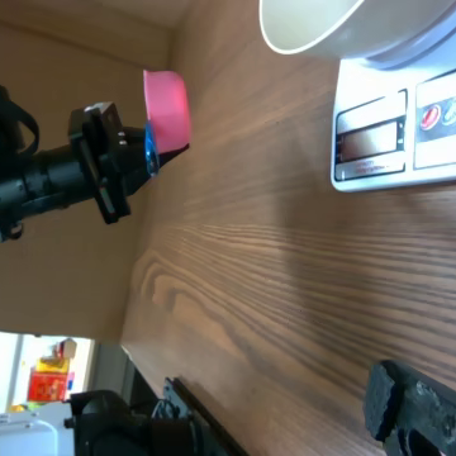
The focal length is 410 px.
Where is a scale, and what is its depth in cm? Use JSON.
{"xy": [450, 115], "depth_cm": 23.6}
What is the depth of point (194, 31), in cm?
82.2
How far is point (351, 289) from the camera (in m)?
0.315
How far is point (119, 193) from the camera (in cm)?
38.3
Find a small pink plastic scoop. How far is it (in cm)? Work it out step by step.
Pixel: (165, 89)
Opposite edges: (161, 71), (174, 150)
Apparent size = sqrt((174 - 161)^2 + (150 - 71)^2) = 80 px
Real size: about 6.8 cm
Depth = focal length * real size / apparent size = 410 * 6.8 / 80 = 34.9 cm
